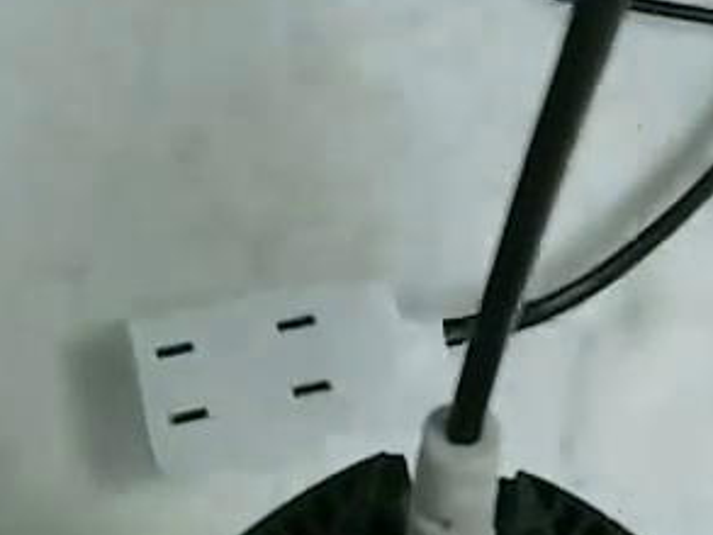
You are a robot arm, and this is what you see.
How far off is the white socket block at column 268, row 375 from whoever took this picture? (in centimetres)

21.8 centimeters

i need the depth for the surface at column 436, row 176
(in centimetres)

22.3 centimeters

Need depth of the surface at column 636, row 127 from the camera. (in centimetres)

22.0 centimeters

